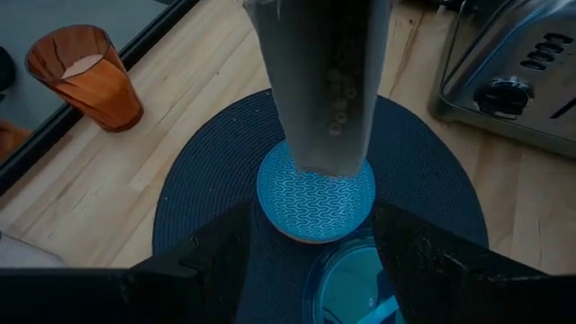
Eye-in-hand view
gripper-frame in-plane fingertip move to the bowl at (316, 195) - right by 15 mm, then down by 72 mm
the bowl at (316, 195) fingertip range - 180 mm
